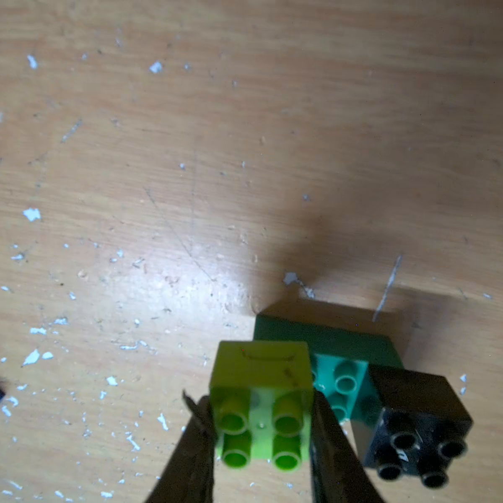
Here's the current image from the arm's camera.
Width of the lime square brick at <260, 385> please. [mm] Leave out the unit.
29
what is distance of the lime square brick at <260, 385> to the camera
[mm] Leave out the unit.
81
